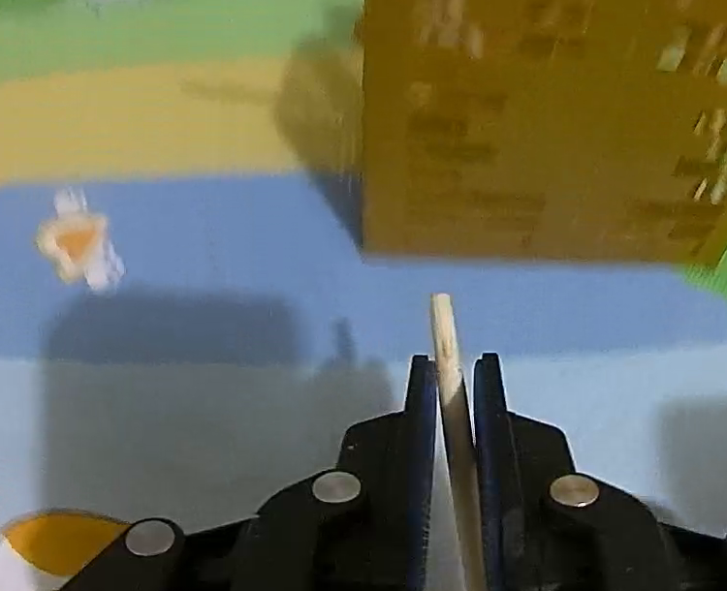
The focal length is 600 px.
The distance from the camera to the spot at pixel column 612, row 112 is 16.8 cm.
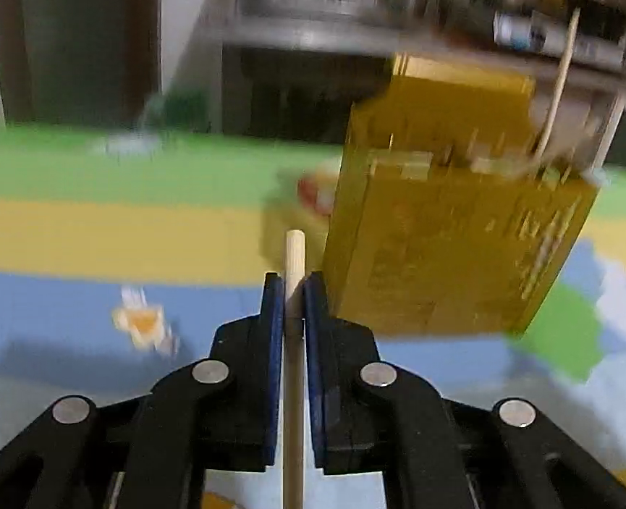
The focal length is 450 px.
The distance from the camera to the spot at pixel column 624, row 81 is 108.2 cm.
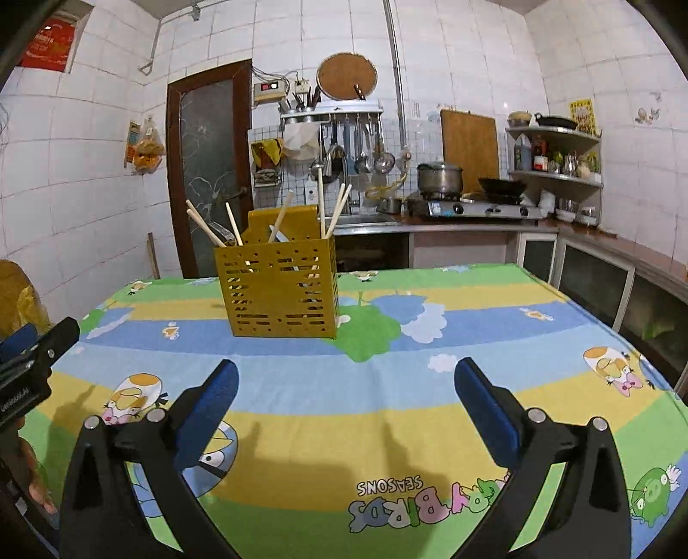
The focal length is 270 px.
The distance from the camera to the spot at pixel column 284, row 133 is 124.8 cm.
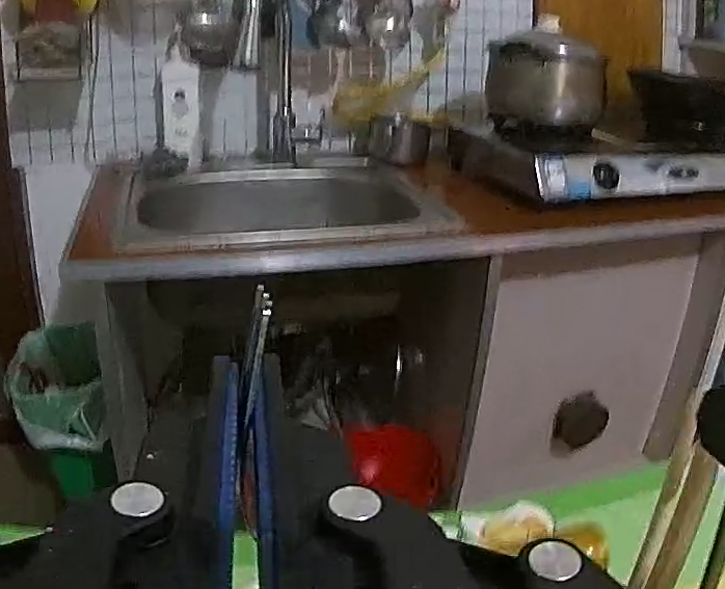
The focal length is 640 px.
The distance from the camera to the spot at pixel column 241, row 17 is 111.6 cm.
